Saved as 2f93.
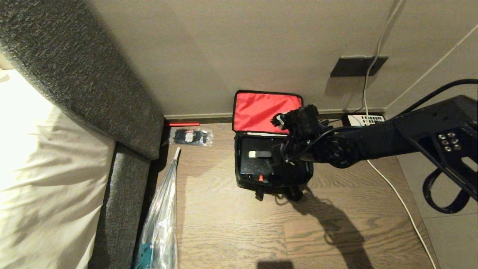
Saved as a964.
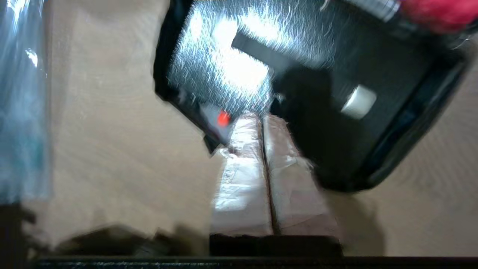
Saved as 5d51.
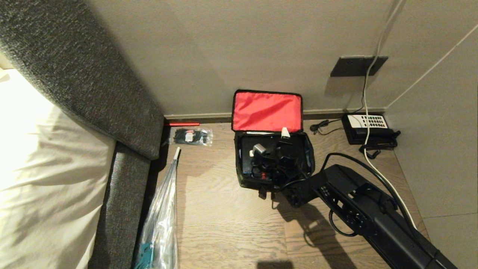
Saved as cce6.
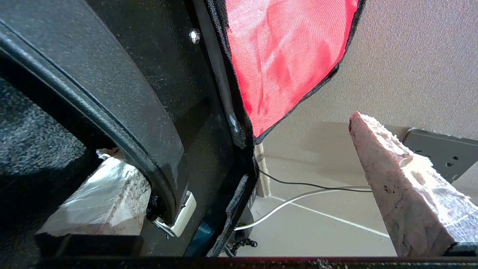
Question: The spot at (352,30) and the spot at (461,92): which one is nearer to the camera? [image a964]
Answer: It's the spot at (352,30).

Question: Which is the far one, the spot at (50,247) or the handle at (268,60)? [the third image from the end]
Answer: That would be the spot at (50,247).

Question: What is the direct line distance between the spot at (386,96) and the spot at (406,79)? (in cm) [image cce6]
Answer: I'd say 3.6 centimetres.

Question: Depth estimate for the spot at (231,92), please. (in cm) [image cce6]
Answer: Approximately 19.5 centimetres.

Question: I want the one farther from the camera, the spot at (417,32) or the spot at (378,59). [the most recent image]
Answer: My answer is the spot at (378,59).

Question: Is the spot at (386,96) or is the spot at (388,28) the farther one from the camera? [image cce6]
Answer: Farther: the spot at (386,96)

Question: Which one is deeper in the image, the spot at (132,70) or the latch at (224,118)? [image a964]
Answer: It's the spot at (132,70).

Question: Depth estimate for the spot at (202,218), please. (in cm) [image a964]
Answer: The camera is 52.6 centimetres from the spot at (202,218).

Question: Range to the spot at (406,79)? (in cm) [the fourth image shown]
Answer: Depth: 30.5 centimetres.

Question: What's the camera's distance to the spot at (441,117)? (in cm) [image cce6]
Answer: Approximately 32.4 centimetres.

